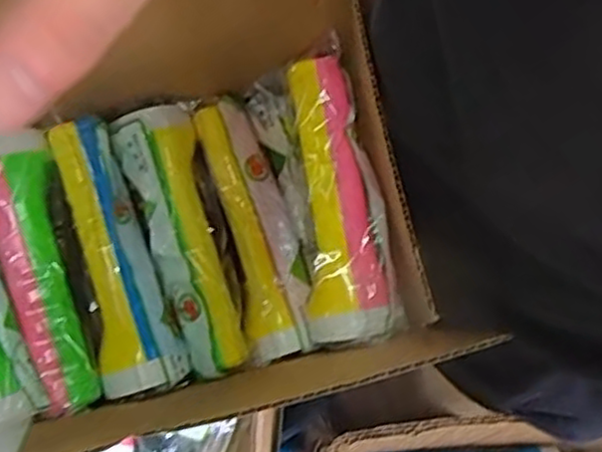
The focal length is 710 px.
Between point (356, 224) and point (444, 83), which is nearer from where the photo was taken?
point (444, 83)

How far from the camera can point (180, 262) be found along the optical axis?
0.41m

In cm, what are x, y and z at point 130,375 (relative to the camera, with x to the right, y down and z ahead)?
(-9.6, 8.5, 39.8)

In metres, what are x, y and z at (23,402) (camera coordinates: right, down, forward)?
(-0.150, 0.096, 0.380)

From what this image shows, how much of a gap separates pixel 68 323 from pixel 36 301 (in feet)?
0.07

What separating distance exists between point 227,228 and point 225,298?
0.160 ft

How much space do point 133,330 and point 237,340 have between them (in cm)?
6.0

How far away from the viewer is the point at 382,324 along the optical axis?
0.39 m

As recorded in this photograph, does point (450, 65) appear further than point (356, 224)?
No

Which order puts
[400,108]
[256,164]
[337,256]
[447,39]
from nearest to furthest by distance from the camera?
[447,39], [400,108], [337,256], [256,164]

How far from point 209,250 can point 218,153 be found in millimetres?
64

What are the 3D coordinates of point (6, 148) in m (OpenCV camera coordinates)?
(-0.166, -0.043, 0.396)

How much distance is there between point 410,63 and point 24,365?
26.1cm

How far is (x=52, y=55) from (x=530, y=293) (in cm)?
23.6

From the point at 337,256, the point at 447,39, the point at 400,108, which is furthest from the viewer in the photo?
the point at 337,256

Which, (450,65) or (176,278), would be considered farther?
(176,278)

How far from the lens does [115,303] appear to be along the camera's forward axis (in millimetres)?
408

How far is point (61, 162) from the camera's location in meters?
0.41

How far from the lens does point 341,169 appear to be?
401mm

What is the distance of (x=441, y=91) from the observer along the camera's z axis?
0.27 metres

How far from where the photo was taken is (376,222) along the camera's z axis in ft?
1.31

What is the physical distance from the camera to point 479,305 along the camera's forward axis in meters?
0.37

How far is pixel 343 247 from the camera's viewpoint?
15.55 inches
